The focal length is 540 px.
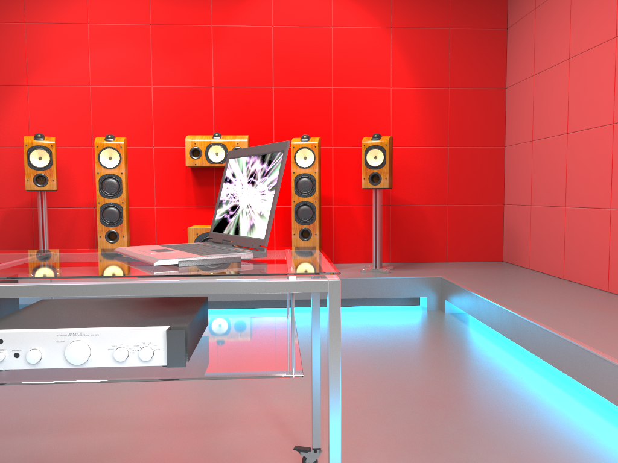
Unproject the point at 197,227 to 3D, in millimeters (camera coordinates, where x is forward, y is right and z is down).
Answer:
(3942, -820, -29)

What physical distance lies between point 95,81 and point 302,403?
341 cm

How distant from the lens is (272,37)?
14.6ft

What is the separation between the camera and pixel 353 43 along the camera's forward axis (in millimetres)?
4499

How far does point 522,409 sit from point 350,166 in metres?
2.81

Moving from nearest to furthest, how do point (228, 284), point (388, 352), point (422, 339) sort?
point (228, 284) < point (388, 352) < point (422, 339)

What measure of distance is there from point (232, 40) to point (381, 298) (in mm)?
2437

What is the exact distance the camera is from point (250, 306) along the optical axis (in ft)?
13.1

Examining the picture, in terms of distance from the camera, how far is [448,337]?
10.4ft

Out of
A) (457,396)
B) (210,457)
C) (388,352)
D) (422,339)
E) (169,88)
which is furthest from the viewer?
(169,88)

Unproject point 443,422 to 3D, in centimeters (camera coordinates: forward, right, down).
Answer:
(198, 50, 71)

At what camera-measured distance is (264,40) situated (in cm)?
445

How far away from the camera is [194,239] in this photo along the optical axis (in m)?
3.92

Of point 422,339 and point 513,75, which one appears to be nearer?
point 422,339

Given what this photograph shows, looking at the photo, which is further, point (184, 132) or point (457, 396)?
point (184, 132)

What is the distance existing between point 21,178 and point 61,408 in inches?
114

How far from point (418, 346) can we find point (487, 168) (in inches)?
88.9

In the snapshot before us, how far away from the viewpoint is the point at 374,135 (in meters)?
4.03

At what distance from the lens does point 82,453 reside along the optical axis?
176 centimetres

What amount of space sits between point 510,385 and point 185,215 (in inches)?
118

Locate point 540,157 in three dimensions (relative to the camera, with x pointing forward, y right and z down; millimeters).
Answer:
(4016, 1737, -555)

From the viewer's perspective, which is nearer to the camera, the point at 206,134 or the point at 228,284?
the point at 228,284

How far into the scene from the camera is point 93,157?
14.5ft
